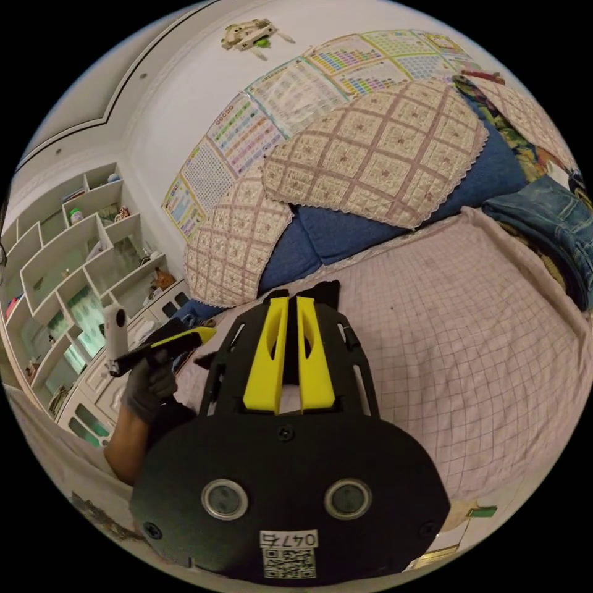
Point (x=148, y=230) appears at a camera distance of 1535mm.
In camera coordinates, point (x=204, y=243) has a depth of 1073mm.
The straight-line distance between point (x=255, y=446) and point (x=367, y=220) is 683mm.
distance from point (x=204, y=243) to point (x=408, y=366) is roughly 1271mm
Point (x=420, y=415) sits 158mm from the camera.
